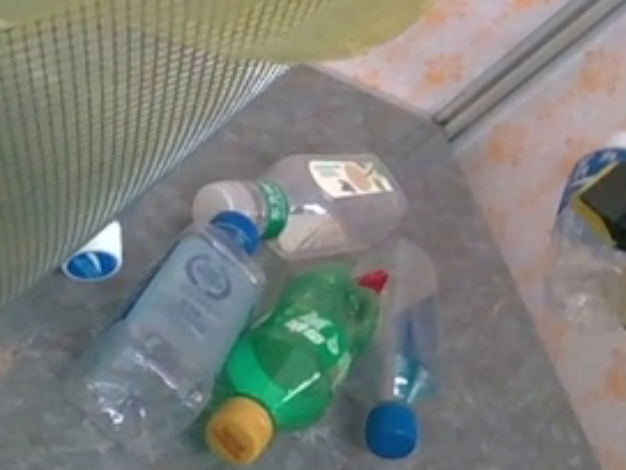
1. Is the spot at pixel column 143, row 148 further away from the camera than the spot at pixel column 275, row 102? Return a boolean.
false
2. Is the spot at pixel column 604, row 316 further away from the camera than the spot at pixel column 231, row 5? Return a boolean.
true
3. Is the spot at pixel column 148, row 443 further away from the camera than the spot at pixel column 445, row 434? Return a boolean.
false
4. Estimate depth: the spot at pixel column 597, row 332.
about 88.4 centimetres
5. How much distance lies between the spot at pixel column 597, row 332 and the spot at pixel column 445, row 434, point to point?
about 30.5 centimetres
